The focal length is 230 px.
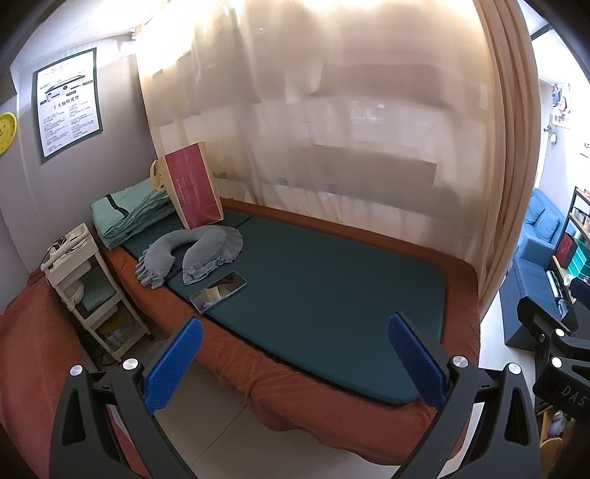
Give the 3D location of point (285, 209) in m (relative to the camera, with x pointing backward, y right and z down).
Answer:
(-1.016, -0.042, -0.191)

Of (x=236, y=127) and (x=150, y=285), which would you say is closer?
(x=150, y=285)

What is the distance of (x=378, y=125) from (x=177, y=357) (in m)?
0.738

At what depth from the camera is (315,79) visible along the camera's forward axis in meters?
0.586

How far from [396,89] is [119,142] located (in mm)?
1622

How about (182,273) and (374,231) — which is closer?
(182,273)

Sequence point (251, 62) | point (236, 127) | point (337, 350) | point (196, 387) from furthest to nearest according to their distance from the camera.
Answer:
point (196, 387)
point (236, 127)
point (251, 62)
point (337, 350)

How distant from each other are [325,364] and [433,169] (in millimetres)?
634

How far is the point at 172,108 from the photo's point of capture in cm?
96.7

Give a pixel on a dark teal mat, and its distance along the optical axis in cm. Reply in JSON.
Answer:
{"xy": [332, 287], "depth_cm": 61.6}

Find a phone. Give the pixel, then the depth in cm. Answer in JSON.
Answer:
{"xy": [218, 292], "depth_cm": 61.8}

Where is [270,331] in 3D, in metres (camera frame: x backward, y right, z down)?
(-0.513, -0.059, 0.191)

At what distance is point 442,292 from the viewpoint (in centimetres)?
55.5

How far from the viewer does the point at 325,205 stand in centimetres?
89.0

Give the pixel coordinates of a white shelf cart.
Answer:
(89, 295)

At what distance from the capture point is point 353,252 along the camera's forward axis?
0.736 meters

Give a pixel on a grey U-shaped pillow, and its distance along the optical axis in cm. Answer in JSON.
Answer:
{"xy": [199, 251], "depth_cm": 71.7}

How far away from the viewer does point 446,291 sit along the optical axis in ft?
1.852

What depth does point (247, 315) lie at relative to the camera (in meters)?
0.555

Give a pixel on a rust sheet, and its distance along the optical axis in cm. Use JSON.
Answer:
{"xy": [332, 416], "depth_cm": 34.6}

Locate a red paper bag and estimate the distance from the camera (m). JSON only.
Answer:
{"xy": [194, 188], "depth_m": 0.793}

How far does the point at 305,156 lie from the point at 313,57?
0.380 m

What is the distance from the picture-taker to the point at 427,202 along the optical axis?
653 millimetres
